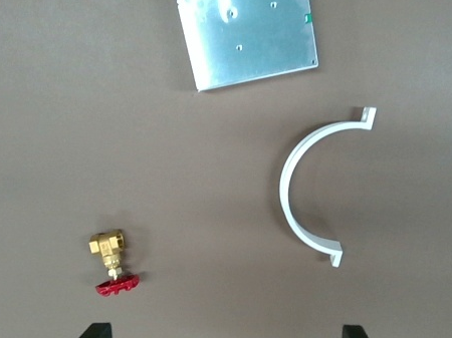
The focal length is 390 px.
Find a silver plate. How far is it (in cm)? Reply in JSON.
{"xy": [246, 24], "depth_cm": 39.1}
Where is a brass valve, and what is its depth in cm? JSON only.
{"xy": [108, 245], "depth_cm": 46.6}
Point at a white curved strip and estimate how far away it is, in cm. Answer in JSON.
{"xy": [329, 247], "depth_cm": 48.7}
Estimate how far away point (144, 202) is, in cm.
47.6
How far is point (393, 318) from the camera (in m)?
0.552
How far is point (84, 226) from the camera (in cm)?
47.9
